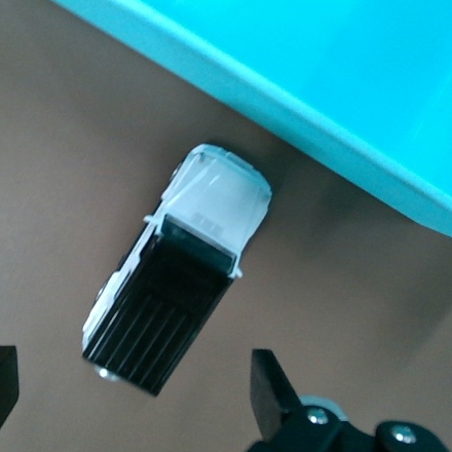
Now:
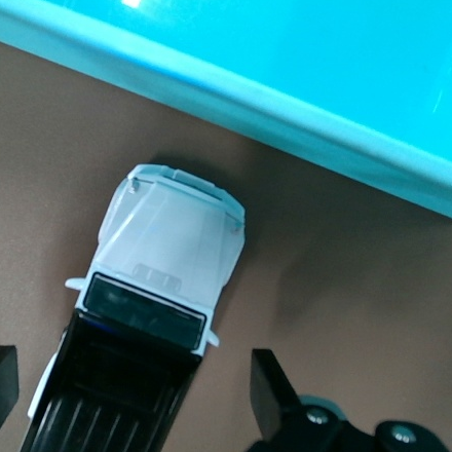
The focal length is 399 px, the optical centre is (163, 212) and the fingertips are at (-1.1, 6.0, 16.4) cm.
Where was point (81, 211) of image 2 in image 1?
[147, 172]
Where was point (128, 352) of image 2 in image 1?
[185, 269]
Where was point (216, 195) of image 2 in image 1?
[254, 174]
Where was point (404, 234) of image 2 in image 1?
[376, 226]
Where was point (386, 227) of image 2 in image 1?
[365, 219]
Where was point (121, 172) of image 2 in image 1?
[182, 147]
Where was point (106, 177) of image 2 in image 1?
[170, 149]
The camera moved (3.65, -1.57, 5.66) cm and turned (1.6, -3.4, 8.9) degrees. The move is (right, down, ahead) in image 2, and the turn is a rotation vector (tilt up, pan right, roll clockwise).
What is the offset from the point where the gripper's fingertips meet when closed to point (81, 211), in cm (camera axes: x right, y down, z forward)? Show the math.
Match in image 1: (147, 172)
Lens distortion: small
Without the rotation = (147, 172) rotated by (-1.6, 3.4, -8.9) degrees = (165, 184)
Parallax in x = 165 - 81 = 84 px
Pixels from centre = 165 - 163 = 2 px
Depth = (focal length * move right - pixels from centre * move ahead) / parallax = (399 * 3.65 - 2 * 5.66) / 84 = (1456.35 - 11.32) / 84 = 1445.03 / 84 = 17.2 cm
Right of the camera = (x - centre x) * depth / focal length = (81 - 163) * 17.2 / 399 = -3.5 cm
Down from the camera = (y - centre y) * depth / focal length = (211 - 212) * 17.2 / 399 = 0.0 cm
From the fingertips = (right, down, depth) - fingertips = (-3.5, 0.0, 17.2) - (-1.1, 6.0, 16.4) = (-2.4, -6.0, 0.8) cm
Between the fingers? no
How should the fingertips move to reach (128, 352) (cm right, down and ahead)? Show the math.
Match in image 1: (185, 269)
Lens distortion: small
Without the rotation = (185, 269) rotated by (-1.6, 3.4, -8.9) degrees = (218, 275)
Parallax in x = 218 - 128 = 90 px
Pixels from centre = 218 - 163 = 55 px
Depth = (focal length * move right - pixels from centre * move ahead) / parallax = (399 * 3.65 - 55 * 5.66) / 90 = (1456.35 - 311.3) / 90 = 1145.05 / 90 = 12.7 cm
Right of the camera = (x - centre x) * depth / focal length = (128 - 163) * 12.7 / 399 = -1.1 cm
Down from the camera = (y - centre y) * depth / focal length = (352 - 212) * 12.7 / 399 = 4.5 cm
From the fingertips = (right, down, depth) - fingertips = (-1.1, 4.5, 12.7) - (-1.1, 6.0, 16.4) = (0.0, -1.5, -3.7) cm
Between the fingers? no
